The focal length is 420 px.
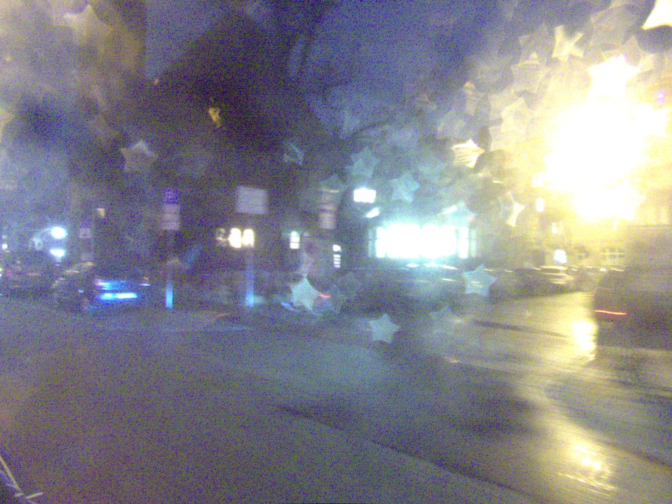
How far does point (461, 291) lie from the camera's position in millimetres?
14161

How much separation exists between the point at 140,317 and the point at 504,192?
134 ft

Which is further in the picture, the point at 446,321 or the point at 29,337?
the point at 446,321

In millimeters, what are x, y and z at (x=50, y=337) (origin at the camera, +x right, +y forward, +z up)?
(-5602, 8180, -1638)

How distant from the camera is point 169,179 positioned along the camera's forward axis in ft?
97.5

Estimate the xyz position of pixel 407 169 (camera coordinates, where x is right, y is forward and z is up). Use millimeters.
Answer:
(7091, 41406, 7918)

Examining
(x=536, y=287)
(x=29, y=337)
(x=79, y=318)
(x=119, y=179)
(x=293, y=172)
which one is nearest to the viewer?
(x=29, y=337)

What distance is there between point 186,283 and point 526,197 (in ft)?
134

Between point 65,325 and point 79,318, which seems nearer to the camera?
point 65,325

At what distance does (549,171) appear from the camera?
193ft

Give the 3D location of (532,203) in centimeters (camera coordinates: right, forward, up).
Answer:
(2142, 4583, 516)

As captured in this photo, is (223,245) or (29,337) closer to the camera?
(29,337)

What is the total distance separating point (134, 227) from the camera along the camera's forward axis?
28.7 metres

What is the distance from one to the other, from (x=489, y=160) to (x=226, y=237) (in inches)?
1324

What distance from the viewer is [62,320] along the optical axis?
34.6 ft

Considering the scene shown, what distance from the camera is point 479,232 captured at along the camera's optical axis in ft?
111

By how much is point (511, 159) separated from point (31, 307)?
65316mm

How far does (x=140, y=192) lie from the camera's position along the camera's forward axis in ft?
94.7

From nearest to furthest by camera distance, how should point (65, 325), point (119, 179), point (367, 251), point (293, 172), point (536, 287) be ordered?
point (65, 325) → point (293, 172) → point (536, 287) → point (119, 179) → point (367, 251)

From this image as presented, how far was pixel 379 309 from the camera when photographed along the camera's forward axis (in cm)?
1399

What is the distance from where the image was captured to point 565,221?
183ft

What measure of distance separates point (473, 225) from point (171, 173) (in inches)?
900

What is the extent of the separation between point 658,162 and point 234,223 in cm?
4095
